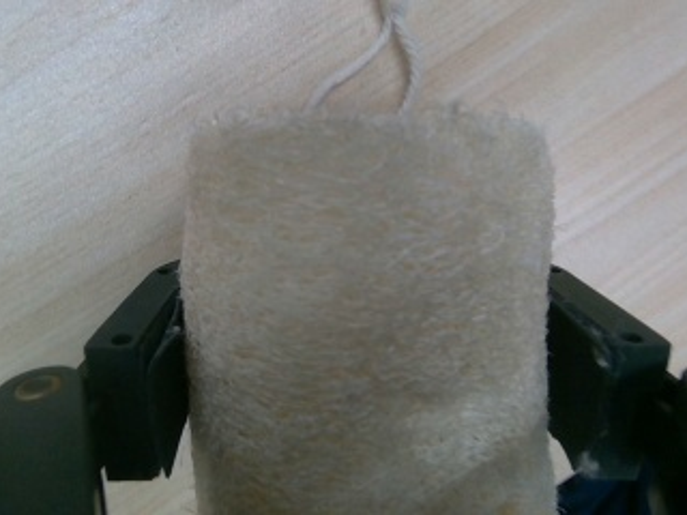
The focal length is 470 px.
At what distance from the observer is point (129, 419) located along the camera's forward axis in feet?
0.216

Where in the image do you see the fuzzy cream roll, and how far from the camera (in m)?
(366,322), 0.063 m

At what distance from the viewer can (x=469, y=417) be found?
0.067 m

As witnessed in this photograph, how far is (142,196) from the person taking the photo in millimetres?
106

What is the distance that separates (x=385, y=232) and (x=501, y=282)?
18mm

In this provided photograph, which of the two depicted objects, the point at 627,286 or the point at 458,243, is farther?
the point at 627,286

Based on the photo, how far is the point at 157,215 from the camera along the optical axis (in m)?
0.108

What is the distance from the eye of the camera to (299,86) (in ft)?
0.358

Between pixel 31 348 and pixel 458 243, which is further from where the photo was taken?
pixel 31 348

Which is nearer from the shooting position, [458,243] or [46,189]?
[458,243]

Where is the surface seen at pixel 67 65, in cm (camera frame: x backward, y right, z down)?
(-9.4, -5.8, -4.1)

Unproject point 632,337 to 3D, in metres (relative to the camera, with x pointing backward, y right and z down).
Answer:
(-0.074, 0.044, 0.012)

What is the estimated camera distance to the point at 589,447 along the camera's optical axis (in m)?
0.075

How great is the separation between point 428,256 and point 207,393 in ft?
0.128

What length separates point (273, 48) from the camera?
10.5 centimetres

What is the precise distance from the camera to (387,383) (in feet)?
0.211

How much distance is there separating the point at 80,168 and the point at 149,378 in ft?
0.195
